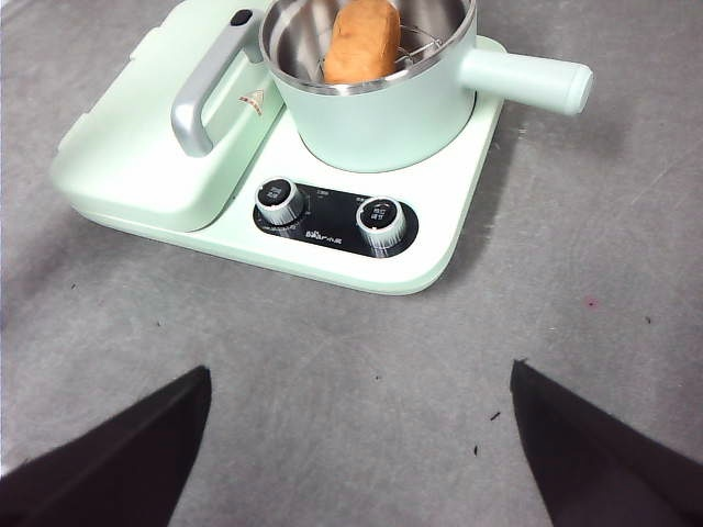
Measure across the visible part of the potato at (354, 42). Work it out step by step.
True size ≈ 5.1 cm
Edge pixels: (330, 42), (399, 42)
Size in pixels = 399 − 330 = 69 px
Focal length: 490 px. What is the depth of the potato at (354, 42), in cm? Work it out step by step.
Distance from the camera = focal length × true size / size in pixels = 490 × 5.1 / 69 = 36.2 cm
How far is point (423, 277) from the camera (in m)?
0.34
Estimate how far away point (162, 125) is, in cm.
42.2
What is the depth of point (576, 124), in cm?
44.2
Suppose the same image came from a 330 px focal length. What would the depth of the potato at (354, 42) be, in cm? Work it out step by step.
Distance from the camera = focal length × true size / size in pixels = 330 × 5.1 / 69 = 24.4 cm
